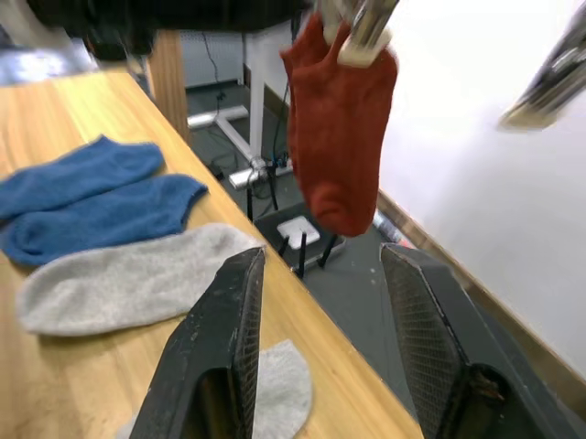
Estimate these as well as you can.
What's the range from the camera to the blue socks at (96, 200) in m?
0.367 m
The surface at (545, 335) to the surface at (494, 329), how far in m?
1.074 m
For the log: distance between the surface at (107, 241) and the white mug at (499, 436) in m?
not found
